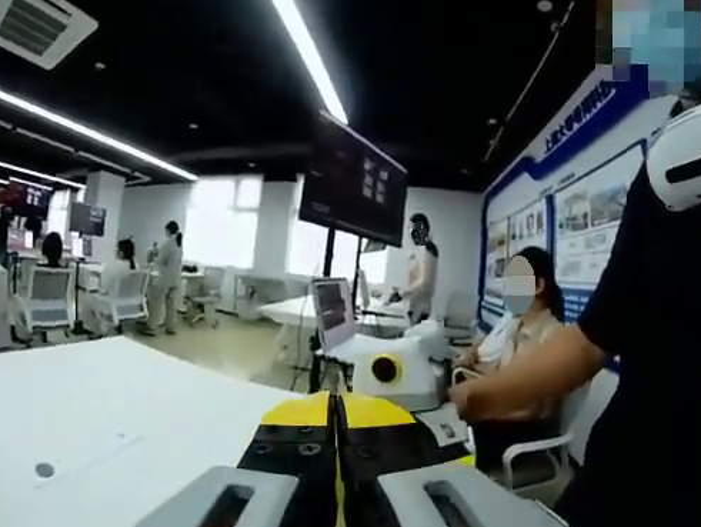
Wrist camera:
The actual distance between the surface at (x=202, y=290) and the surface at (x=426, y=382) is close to 4868 mm.
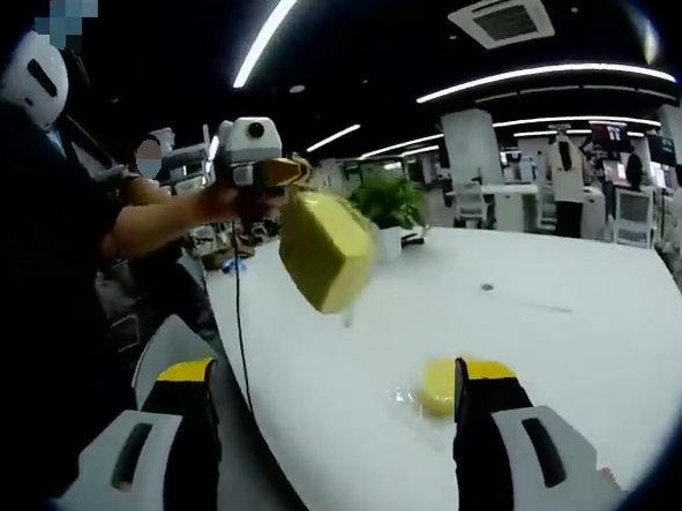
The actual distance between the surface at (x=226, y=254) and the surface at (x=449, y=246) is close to 1330 mm.
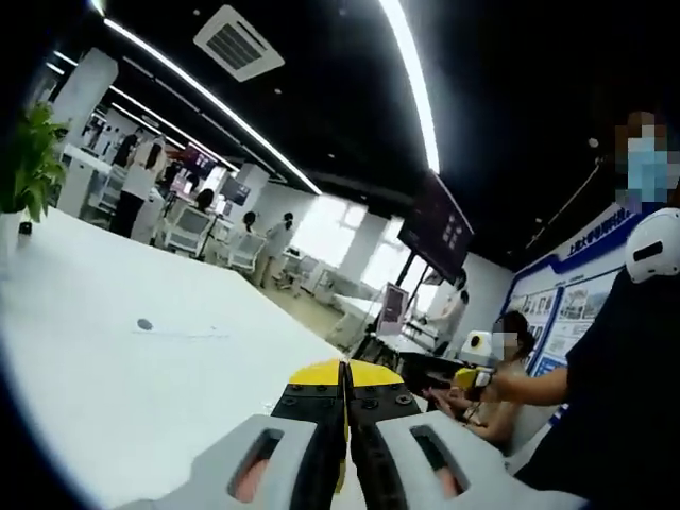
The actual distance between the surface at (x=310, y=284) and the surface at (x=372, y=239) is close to 1790 mm.
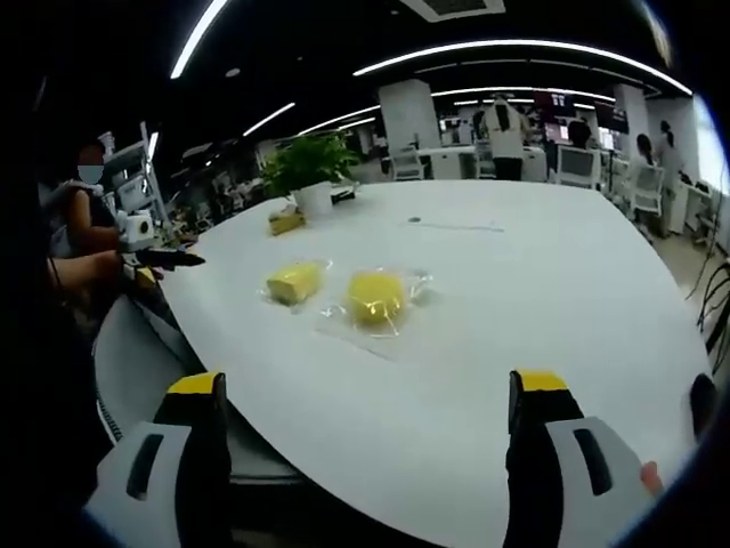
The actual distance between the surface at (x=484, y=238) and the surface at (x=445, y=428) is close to 410 mm.
